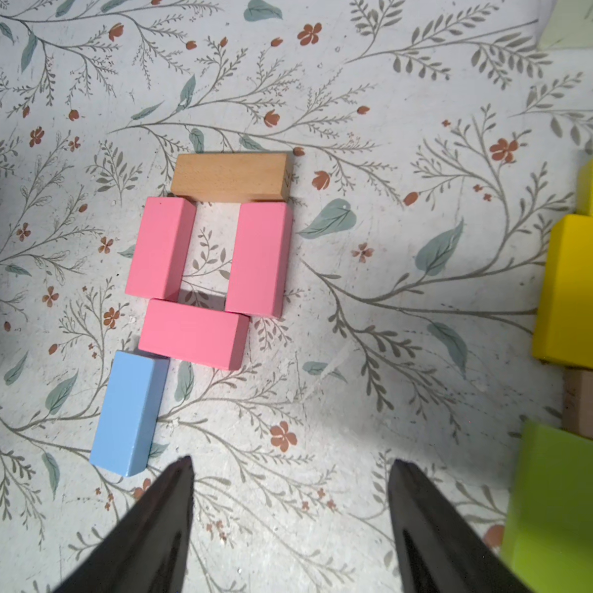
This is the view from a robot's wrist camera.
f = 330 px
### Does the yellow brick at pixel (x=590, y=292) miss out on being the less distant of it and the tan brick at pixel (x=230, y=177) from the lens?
No

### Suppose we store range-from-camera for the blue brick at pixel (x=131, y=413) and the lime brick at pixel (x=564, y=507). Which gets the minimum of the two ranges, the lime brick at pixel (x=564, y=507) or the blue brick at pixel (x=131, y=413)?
The lime brick

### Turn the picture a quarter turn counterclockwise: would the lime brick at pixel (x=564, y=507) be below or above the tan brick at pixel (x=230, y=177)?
Above

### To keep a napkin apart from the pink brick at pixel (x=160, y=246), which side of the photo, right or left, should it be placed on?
Right

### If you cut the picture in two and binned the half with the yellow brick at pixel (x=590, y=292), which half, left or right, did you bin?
Right

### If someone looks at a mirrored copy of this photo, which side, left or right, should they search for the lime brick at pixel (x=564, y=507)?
Left

